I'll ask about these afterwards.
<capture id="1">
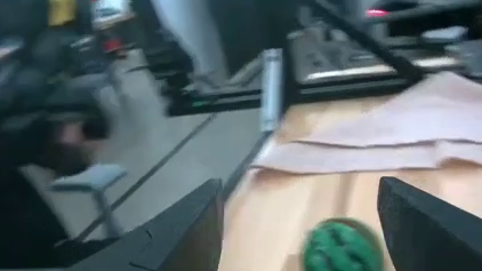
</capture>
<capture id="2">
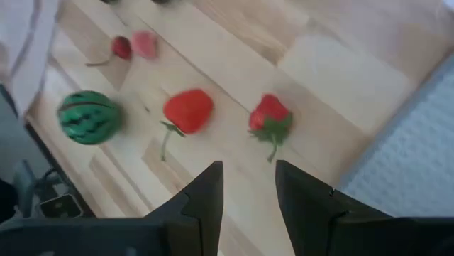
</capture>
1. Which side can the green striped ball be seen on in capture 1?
right
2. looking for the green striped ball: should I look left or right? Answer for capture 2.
left
